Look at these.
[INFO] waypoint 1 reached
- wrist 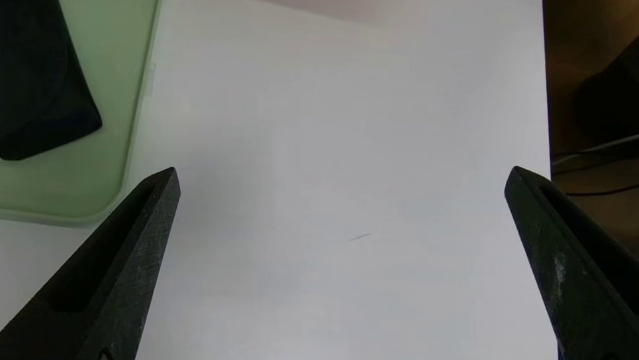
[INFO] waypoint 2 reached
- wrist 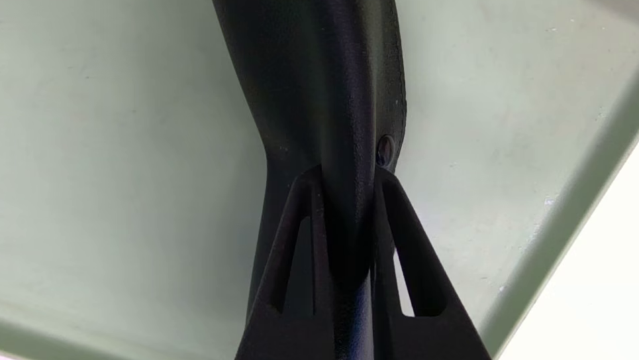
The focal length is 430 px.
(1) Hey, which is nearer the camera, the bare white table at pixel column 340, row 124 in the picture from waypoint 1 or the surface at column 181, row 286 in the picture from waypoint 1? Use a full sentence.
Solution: Between the bare white table at pixel column 340, row 124 in the picture from waypoint 1 and the surface at column 181, row 286 in the picture from waypoint 1, the one that comes first in depth is the surface at column 181, row 286 in the picture from waypoint 1.
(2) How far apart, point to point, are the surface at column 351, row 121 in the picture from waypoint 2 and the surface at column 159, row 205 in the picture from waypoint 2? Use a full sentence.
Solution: Measured in 3D, the distance from the surface at column 351, row 121 in the picture from waypoint 2 to the surface at column 159, row 205 in the picture from waypoint 2 is 10.9 cm.
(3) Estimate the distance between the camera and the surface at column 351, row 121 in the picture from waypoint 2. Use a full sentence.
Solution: Relative to the camera, the surface at column 351, row 121 in the picture from waypoint 2 sits at a depth of 10.1 cm.
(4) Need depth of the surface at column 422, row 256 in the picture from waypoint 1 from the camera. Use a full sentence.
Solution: The camera sees the surface at column 422, row 256 in the picture from waypoint 1 at a depth of 38.7 cm.
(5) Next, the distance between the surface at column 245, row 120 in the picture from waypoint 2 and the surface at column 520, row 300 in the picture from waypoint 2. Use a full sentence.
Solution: Between the surface at column 245, row 120 in the picture from waypoint 2 and the surface at column 520, row 300 in the picture from waypoint 2, the distance is 14.8 cm.
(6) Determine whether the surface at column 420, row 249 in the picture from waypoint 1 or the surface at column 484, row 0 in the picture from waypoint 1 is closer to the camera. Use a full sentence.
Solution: Of the surface at column 420, row 249 in the picture from waypoint 1 and the surface at column 484, row 0 in the picture from waypoint 1, the lower depth value goes to the surface at column 420, row 249 in the picture from waypoint 1.
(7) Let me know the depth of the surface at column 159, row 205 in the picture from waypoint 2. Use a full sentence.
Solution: The distance between the camera and the surface at column 159, row 205 in the picture from waypoint 2 comes out to 17.7 cm.
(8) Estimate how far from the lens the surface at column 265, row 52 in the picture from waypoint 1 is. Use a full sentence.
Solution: The estimated depth of the surface at column 265, row 52 in the picture from waypoint 1 from the camera is 39.4 cm.
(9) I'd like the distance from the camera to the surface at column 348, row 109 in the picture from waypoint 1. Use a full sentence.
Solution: From the look of it, the surface at column 348, row 109 in the picture from waypoint 1 is 40.4 cm from the camera.
